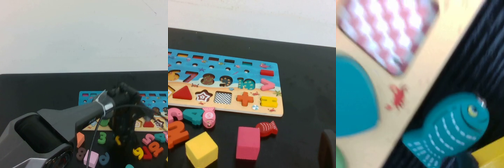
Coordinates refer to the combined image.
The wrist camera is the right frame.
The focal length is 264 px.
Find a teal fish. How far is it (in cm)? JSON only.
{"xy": [451, 130], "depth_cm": 12.8}
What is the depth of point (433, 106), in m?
0.13
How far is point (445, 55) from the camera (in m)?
0.12
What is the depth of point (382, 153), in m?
0.14
